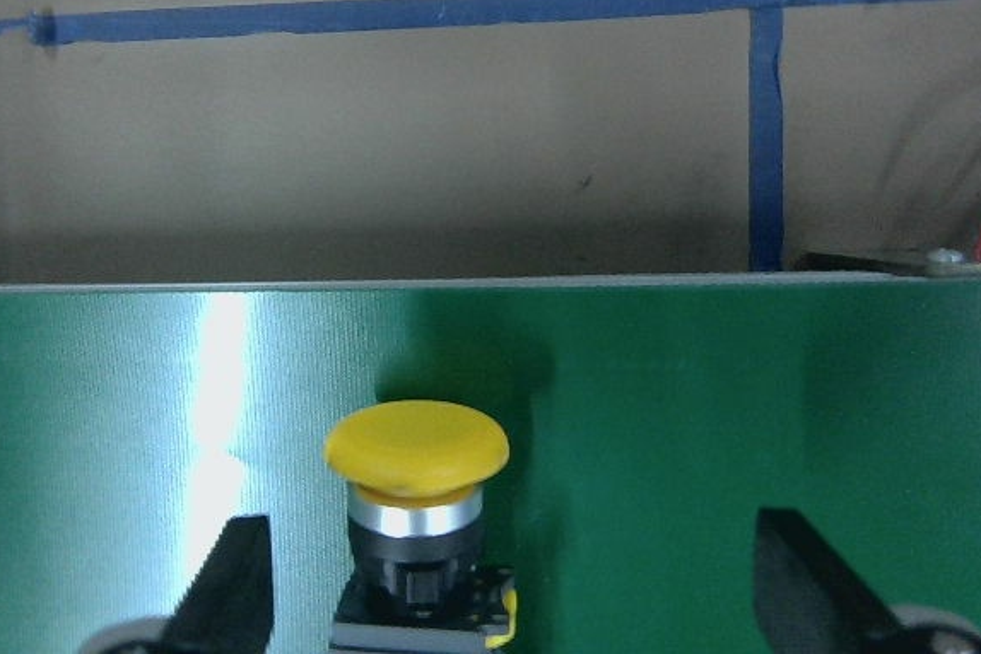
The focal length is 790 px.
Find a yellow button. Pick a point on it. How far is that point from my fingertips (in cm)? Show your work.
Where the fingertips would meet: at (507, 530), depth ≈ 16.0 cm
Yellow button: at (402, 448), depth ≈ 16.6 cm
Forward = object depth - fingertip depth = 16.6 - 16.0 = 0.6 cm
Right of the fingertips ≈ -2.2 cm
Down from the fingertips ≈ -1.5 cm
Total distance = sqrt(forward^2 + right^2 + down^2) = sqrt(0.6^2 + (-2.2)^2 + (-1.5)^2) = 2.7 cm
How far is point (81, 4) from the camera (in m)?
0.268
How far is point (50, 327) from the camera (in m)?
0.200
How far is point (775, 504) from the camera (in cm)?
18.2
